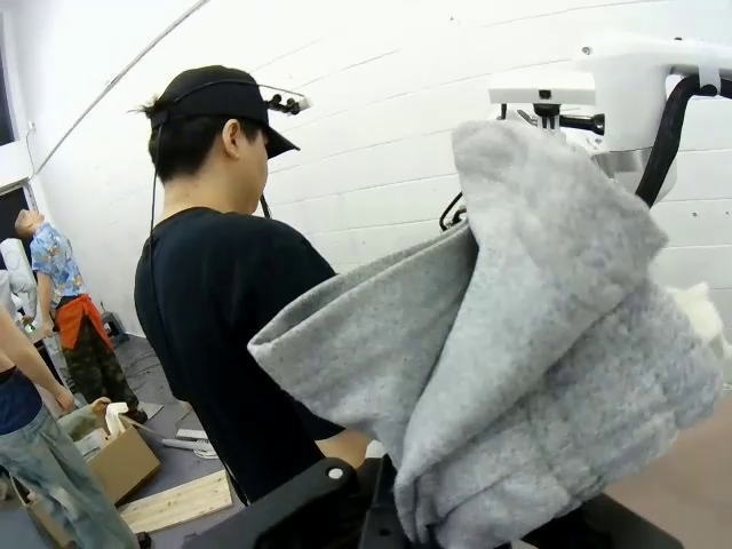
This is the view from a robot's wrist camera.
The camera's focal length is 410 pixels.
checking depth order, point (x=125, y=395) or point (x=205, y=444) nearer the camera?
point (x=205, y=444)
Depth of point (x=169, y=483) from the viewer in feet? A rough figure will do.
7 feet
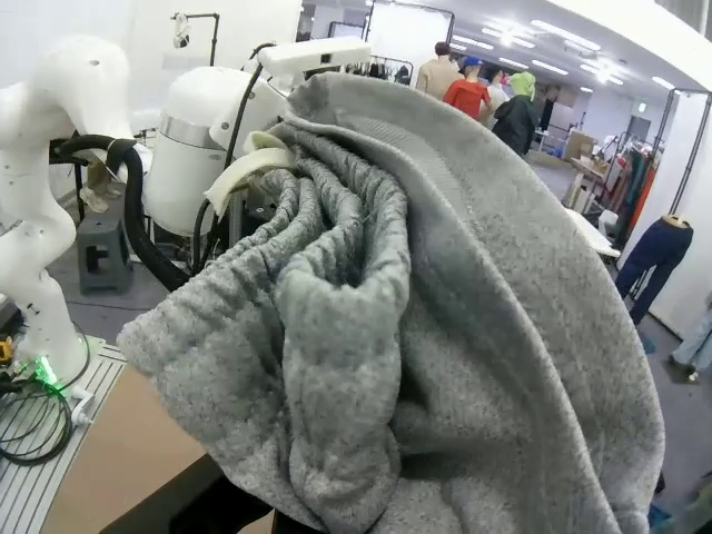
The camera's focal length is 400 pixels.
checking depth order, point (x=185, y=461) or point (x=696, y=336) nearer the camera?
point (x=185, y=461)
Depth of point (x=53, y=445) from the viewer in feet? A rough figure will do.
2 feet
